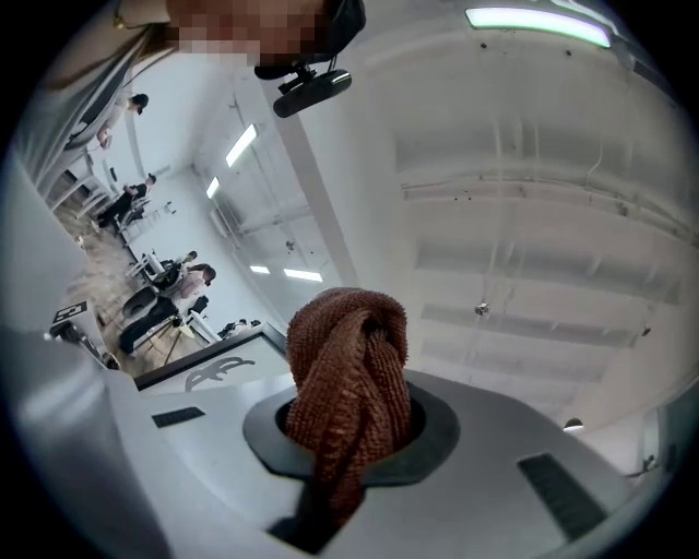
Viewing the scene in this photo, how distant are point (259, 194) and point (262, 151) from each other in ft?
3.947

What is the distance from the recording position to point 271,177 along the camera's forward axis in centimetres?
308.8

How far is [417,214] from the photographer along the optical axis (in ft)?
7.256

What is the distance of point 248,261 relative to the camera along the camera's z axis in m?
6.368

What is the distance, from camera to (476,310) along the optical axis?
1.817 metres

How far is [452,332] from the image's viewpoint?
11.057 feet

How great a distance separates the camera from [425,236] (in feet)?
7.806

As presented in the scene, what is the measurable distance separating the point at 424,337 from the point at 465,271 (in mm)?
2321

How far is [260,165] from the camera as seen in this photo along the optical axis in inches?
116.74

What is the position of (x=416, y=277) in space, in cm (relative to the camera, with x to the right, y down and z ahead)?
(120.5, -8.1, 299.2)

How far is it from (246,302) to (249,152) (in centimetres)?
561.7

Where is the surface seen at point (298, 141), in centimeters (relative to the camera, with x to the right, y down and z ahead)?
(-36.8, -96.8, 90.8)

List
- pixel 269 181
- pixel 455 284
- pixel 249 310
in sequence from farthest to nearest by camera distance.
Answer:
pixel 249 310, pixel 269 181, pixel 455 284

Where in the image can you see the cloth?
(350, 377)

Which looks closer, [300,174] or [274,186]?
[300,174]

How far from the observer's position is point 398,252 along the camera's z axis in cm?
222.9

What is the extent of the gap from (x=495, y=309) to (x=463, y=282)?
0.861m

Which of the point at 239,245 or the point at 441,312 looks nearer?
the point at 441,312
